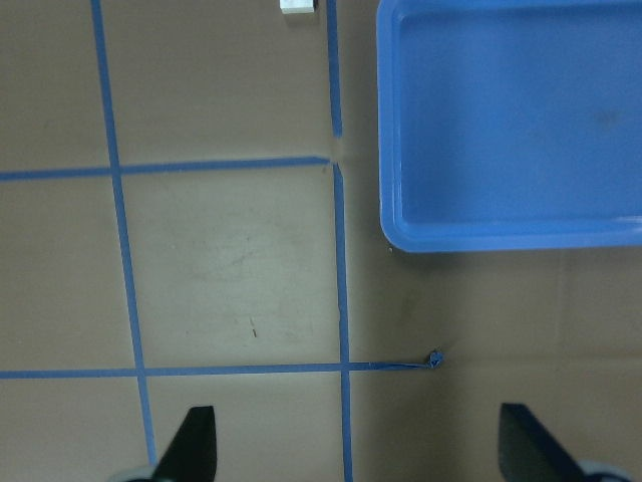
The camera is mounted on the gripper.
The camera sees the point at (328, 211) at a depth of 19.8 inches.
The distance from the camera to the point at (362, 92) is 18.8 inches.
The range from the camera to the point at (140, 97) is 19.3 inches.
